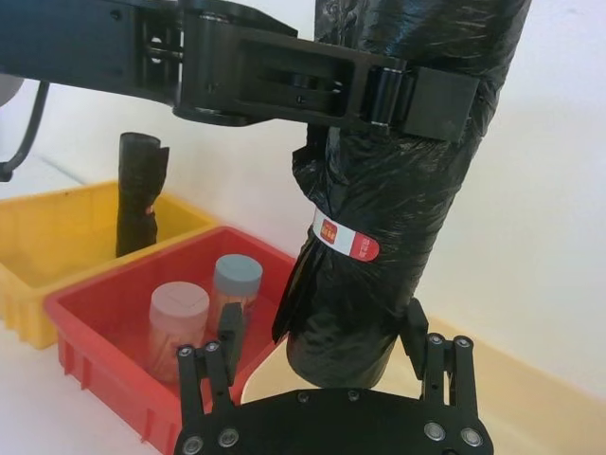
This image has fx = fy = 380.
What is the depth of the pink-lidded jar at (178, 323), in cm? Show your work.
Actual span ≈ 8.8 cm
Edges: (176, 380), (180, 282)
Span in pixels = √((180 - 176)² + (380 - 282)²) = 98 px
Distance from the camera = focal length × actual span / span in pixels = 380 × 8.8 / 98 = 34.1 cm
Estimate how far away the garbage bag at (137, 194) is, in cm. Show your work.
Actual span ≈ 4.5 cm
Edges: (118, 194), (157, 196)
Span in pixels = √((157 - 118)² + (196 - 194)²) = 39 px
Distance from the camera = focal length × actual span / span in pixels = 380 × 4.5 / 39 = 43.8 cm
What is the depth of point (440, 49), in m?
0.104
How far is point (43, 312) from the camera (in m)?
0.320
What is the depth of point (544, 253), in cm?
35.6
